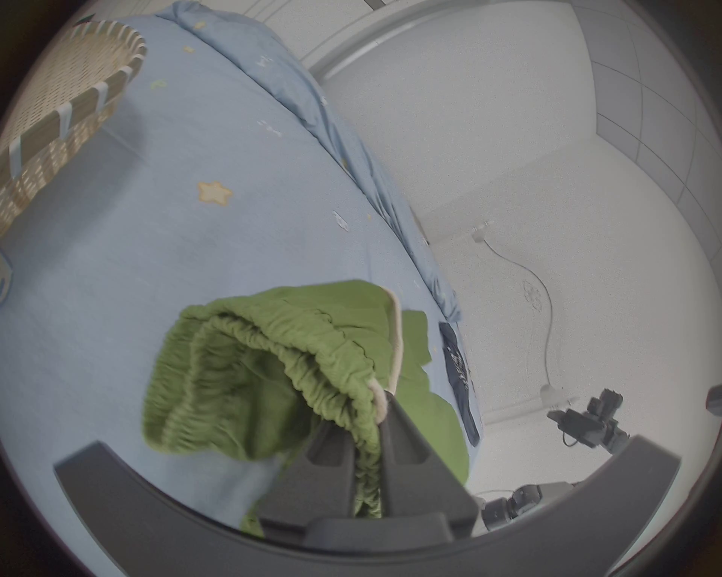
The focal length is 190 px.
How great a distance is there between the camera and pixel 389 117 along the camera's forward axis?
1.148 meters

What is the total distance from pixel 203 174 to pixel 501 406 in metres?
1.462

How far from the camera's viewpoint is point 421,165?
4.872 ft

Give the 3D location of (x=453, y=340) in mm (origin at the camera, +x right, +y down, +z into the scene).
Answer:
(354, 197, 694)

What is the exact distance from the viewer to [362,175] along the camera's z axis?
552 mm

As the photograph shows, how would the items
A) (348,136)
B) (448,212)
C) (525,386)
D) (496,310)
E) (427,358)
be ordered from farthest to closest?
1. (448,212)
2. (496,310)
3. (525,386)
4. (348,136)
5. (427,358)

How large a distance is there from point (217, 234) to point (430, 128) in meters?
1.761

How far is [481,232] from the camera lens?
140.2 cm

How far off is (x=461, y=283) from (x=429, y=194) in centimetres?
95.9

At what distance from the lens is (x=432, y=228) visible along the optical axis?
180.0cm

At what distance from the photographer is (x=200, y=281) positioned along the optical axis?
0.116 meters

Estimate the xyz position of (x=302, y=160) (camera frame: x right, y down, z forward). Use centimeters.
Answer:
(-11.4, -24.9, 32.5)

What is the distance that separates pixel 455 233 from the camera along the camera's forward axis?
159.5 centimetres

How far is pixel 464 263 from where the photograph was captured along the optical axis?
139.7 cm

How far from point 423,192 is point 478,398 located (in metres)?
1.763

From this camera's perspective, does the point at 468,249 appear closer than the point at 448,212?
Yes

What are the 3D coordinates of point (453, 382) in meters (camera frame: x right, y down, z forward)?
(0.308, 0.308, 0.574)

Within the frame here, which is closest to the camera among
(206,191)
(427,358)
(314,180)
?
(206,191)

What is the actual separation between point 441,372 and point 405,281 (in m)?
0.294

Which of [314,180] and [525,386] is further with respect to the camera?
[525,386]

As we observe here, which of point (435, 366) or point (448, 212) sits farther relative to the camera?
point (448, 212)

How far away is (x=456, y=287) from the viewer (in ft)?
4.499

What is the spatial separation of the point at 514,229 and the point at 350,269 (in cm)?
158.4
